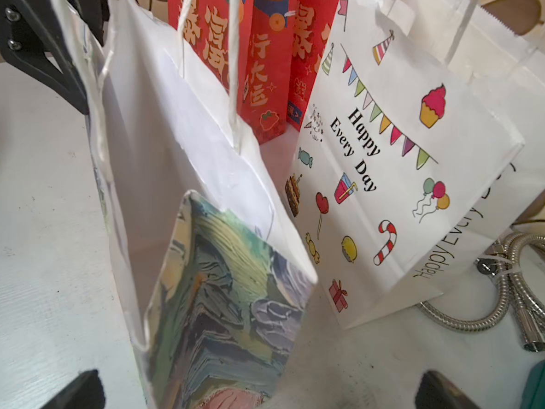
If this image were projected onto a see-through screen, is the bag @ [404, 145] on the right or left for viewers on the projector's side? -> right
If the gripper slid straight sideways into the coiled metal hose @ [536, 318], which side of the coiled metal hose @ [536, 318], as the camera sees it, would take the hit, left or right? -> left
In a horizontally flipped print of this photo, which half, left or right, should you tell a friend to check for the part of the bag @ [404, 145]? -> left
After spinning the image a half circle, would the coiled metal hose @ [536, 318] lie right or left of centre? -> left
